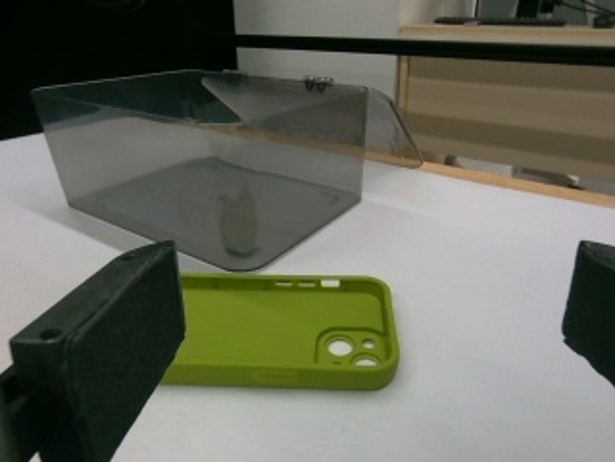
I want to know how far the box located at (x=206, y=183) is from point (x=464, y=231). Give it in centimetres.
It comes to 20 centimetres.

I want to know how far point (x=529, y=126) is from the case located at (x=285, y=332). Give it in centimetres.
It comes to 132 centimetres.

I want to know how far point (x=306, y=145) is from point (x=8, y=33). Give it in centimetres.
It comes to 138 centimetres.

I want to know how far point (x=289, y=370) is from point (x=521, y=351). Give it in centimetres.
It comes to 12 centimetres.

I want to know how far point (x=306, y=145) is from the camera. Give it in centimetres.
The camera is 28 centimetres from point (x=306, y=145).

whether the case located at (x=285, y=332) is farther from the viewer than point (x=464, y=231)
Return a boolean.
False

